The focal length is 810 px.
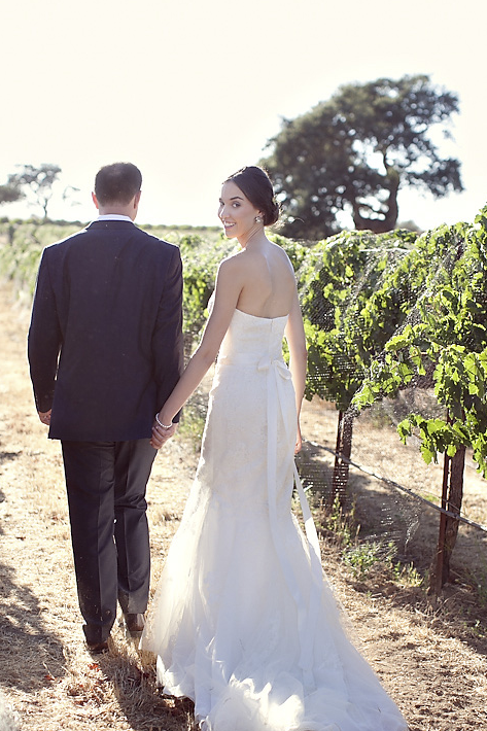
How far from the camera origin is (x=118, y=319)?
131 inches

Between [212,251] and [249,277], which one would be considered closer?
[249,277]

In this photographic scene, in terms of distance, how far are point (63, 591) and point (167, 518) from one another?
4.60 feet

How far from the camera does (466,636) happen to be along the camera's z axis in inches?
162

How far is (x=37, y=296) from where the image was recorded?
11.1 feet

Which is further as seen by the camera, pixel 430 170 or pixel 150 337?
pixel 430 170

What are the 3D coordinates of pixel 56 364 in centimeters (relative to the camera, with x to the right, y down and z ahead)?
(-81, 0, 348)

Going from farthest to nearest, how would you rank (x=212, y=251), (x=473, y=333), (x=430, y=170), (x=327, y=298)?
(x=430, y=170), (x=212, y=251), (x=327, y=298), (x=473, y=333)

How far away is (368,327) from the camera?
571 centimetres

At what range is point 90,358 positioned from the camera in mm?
3342

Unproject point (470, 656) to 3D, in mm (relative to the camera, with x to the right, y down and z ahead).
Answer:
(1102, 1414, 3868)

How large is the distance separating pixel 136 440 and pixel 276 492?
0.64 metres

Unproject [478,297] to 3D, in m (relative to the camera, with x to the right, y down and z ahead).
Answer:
(1.34, -0.39, 4.63)

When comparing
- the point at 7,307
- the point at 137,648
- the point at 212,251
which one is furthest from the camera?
the point at 7,307

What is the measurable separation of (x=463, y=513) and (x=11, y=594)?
144 inches

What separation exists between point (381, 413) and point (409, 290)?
2.93 feet

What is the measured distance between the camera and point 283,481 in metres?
3.40

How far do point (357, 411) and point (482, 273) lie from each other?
1.30 m

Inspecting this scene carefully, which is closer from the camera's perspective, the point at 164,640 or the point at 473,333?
the point at 164,640

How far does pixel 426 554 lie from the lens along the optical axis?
5.45 m

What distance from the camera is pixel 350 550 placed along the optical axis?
530 centimetres

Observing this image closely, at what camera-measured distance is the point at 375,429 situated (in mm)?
7400

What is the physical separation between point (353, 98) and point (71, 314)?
39.7m
